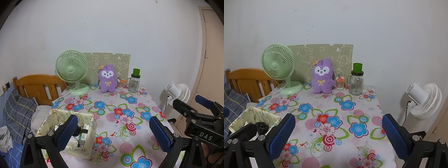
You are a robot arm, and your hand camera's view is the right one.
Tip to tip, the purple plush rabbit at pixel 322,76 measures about 22.0 cm.
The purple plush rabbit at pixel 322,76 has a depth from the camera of 64.3 cm.
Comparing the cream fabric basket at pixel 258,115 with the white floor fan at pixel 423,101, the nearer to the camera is the cream fabric basket.
